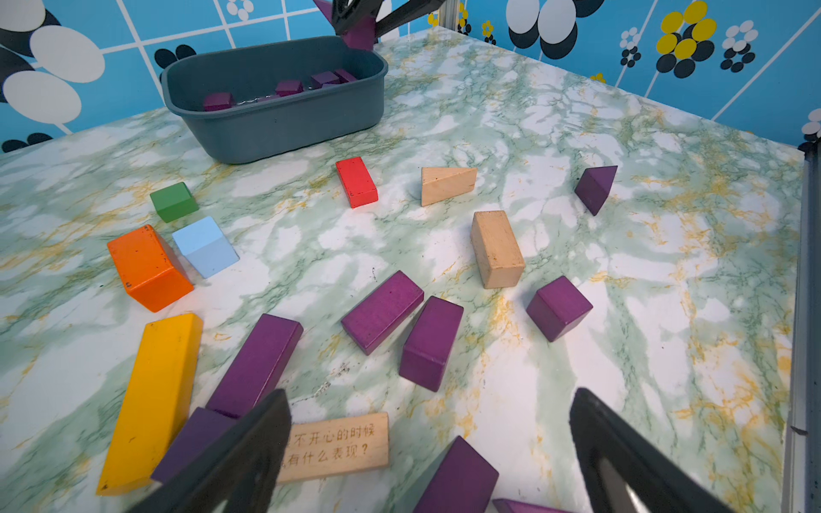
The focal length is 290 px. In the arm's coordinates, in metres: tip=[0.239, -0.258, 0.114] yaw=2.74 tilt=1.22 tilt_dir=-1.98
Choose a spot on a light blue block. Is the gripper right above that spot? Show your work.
Light blue block: pixel (203, 244)
Going straight down, the gripper lands at: (418, 457)
Error right in the image ≈ -0.171 m
Error up in the image ≈ 0.124 m
Image right, in the arm's axes = (cos(yaw), sin(yaw)) = (cos(2.74), sin(2.74)) = (-0.920, 0.391)
Image up, in the arm's axes = (-sin(yaw), cos(yaw)) = (-0.391, -0.920)
Move = error right × image right + error up × image up = -0.171 × (-0.920, 0.391) + 0.124 × (-0.391, -0.920) = (0.109, -0.181) m
Target = tip + move = (0.239, -0.258) + (0.109, -0.181) = (0.348, -0.439) m
Length of the move = √(0.109² + (-0.181)²) = 0.211 m
Lined up (within 0.02 m)? 0.211 ≥ 0.02, so no
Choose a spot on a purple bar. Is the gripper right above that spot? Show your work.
Purple bar: pixel (431, 337)
Going straight down, the gripper lands at: (418, 457)
Error right in the image ≈ 0.008 m
Error up in the image ≈ 0.062 m
Image right, in the arm's axes = (cos(yaw), sin(yaw)) = (cos(2.74), sin(2.74)) = (-0.920, 0.391)
Image up, in the arm's axes = (-sin(yaw), cos(yaw)) = (-0.391, -0.920)
Move = error right × image right + error up × image up = 0.008 × (-0.920, 0.391) + 0.062 × (-0.391, -0.920) = (-0.032, -0.054) m
Target = tip + move = (0.239, -0.258) + (-0.032, -0.054) = (0.207, -0.312) m
Length of the move = √((-0.032)² + (-0.054)²) = 0.063 m
Lined up (within 0.02 m)? 0.063 ≥ 0.02, so no
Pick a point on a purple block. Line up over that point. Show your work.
Purple block: pixel (372, 321)
Going straight down, the gripper lands at: (418, 457)
Error right in the image ≈ -0.035 m
Error up in the image ≈ 0.074 m
Image right, in the arm's axes = (cos(yaw), sin(yaw)) = (cos(2.74), sin(2.74)) = (-0.920, 0.391)
Image up, in the arm's axes = (-sin(yaw), cos(yaw)) = (-0.391, -0.920)
Move = error right × image right + error up × image up = -0.035 × (-0.920, 0.391) + 0.074 × (-0.391, -0.920) = (0.003, -0.082) m
Target = tip + move = (0.239, -0.258) + (0.003, -0.082) = (0.242, -0.340) m
Length of the move = √(0.003² + (-0.082)²) = 0.082 m
Lined up before the move (within 0.02 m)? 0.082 ≥ 0.02, so no
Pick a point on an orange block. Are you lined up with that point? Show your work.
Orange block: pixel (152, 275)
Going straight down, the gripper lands at: (418, 457)
Error right in the image ≈ -0.195 m
Error up in the image ≈ 0.096 m
Image right, in the arm's axes = (cos(yaw), sin(yaw)) = (cos(2.74), sin(2.74)) = (-0.920, 0.391)
Image up, in the arm's axes = (-sin(yaw), cos(yaw)) = (-0.391, -0.920)
Move = error right × image right + error up × image up = -0.195 × (-0.920, 0.391) + 0.096 × (-0.391, -0.920) = (0.142, -0.165) m
Target = tip + move = (0.239, -0.258) + (0.142, -0.165) = (0.381, -0.423) m
Length of the move = √(0.142² + (-0.165)²) = 0.218 m
Lined up (within 0.02 m)? 0.218 ≥ 0.02, so no
